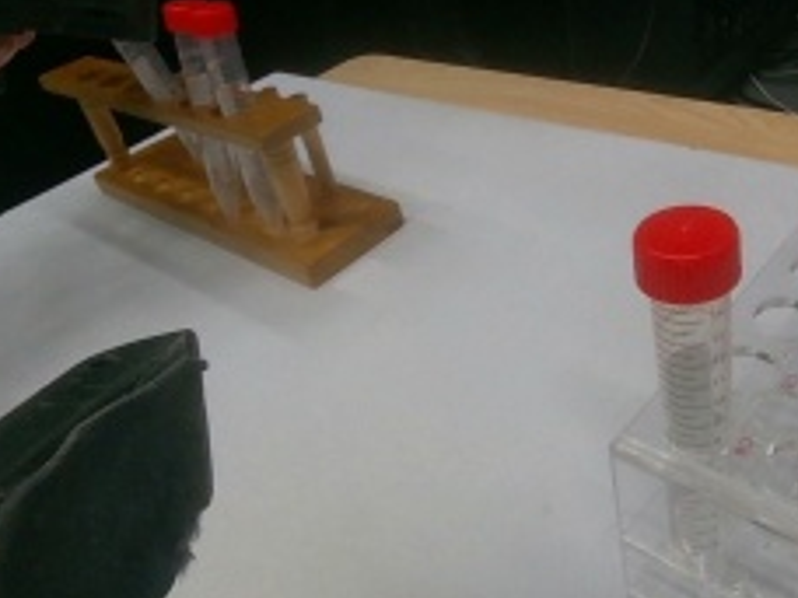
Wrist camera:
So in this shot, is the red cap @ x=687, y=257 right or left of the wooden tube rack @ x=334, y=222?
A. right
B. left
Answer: A. right
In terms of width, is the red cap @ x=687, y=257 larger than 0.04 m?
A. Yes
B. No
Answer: B. No
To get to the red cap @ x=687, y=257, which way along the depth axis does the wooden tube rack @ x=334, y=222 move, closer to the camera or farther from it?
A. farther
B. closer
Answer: B. closer
